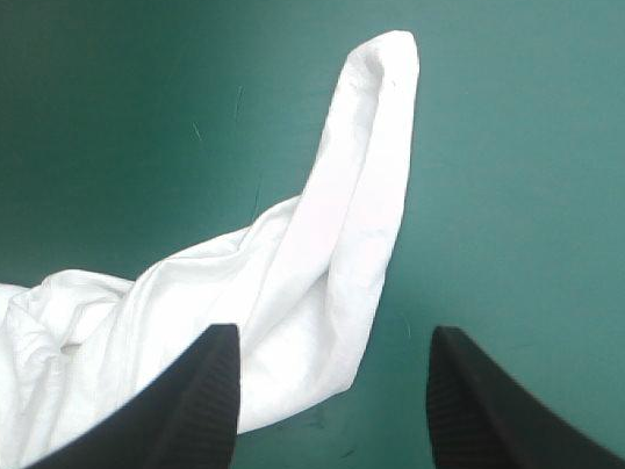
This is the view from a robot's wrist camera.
Of the spot at pixel (469, 462) and the spot at pixel (486, 103), the camera is farther from the spot at pixel (486, 103).
The direct distance between the spot at pixel (119, 26) and the spot at pixel (469, 462) works out to thirty-four centimetres.
The spot at pixel (516, 336) appears at a camera distance of thirty-one centimetres.
Between the spot at pixel (509, 73) and the spot at pixel (478, 354), the greater distance from the camera belongs to the spot at pixel (509, 73).
The spot at pixel (119, 26) has a depth from the camera of thirty-five centimetres.
Looking through the camera, the spot at pixel (19, 160) is about thirty-five centimetres away.
Taking depth into account, the spot at pixel (486, 103) and the spot at pixel (478, 354) are twenty-four centimetres apart.
